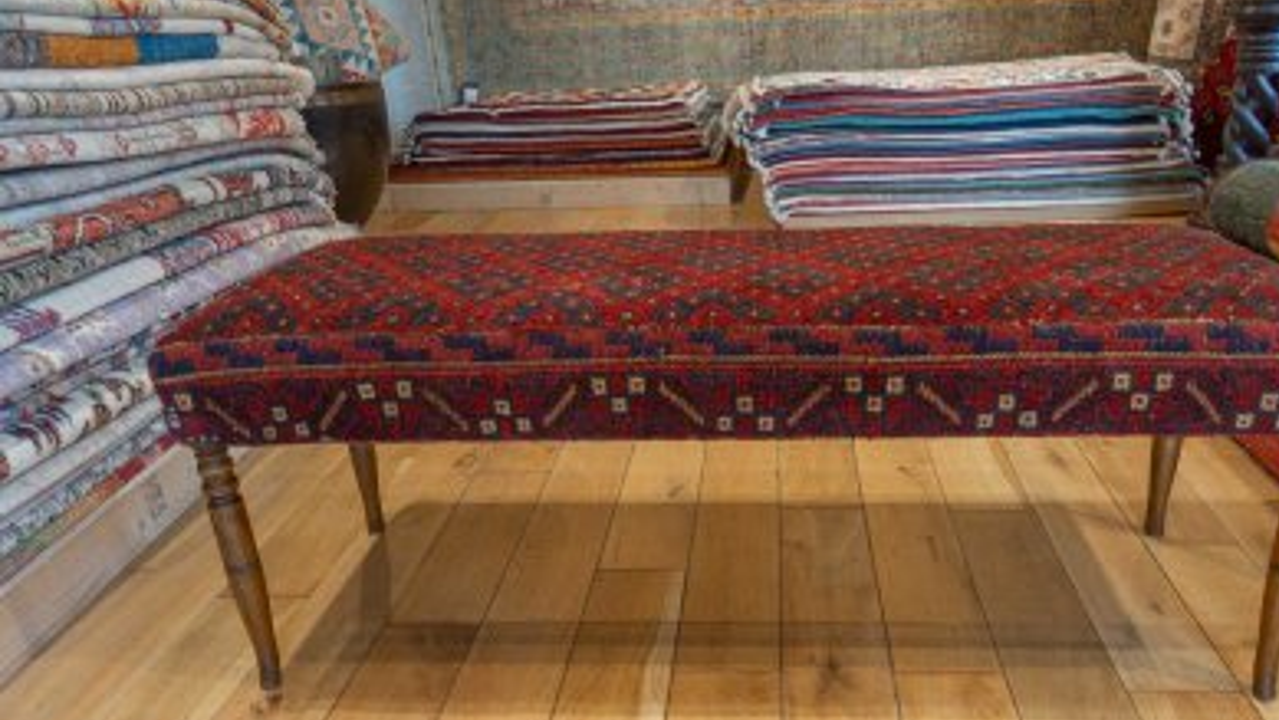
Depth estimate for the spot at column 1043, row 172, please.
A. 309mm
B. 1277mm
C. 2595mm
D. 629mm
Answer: C
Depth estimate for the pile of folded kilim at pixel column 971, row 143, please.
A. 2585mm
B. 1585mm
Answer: A
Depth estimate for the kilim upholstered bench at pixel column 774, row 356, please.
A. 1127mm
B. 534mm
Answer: A
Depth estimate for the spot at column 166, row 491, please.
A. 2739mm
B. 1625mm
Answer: B
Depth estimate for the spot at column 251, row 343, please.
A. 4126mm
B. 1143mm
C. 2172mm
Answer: B
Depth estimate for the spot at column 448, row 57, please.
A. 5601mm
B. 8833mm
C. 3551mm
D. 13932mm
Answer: C
